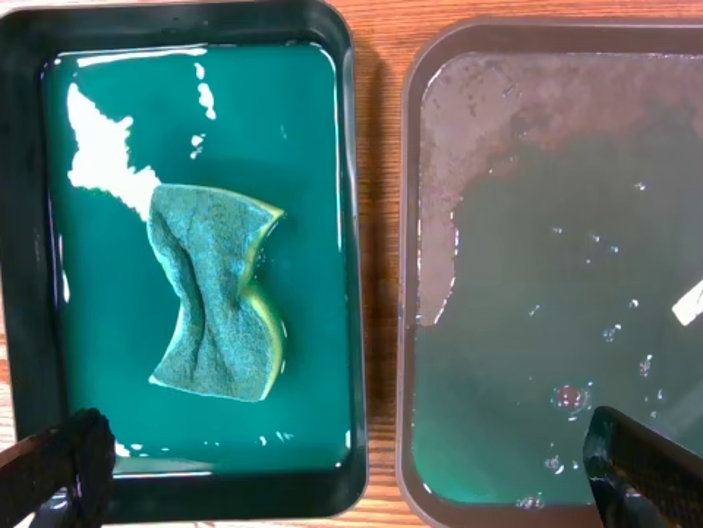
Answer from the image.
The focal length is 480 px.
Want to know: the smaller dark tray at pixel column 34, row 34 or the green sponge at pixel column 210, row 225, nearer the gripper tips?
=> the green sponge
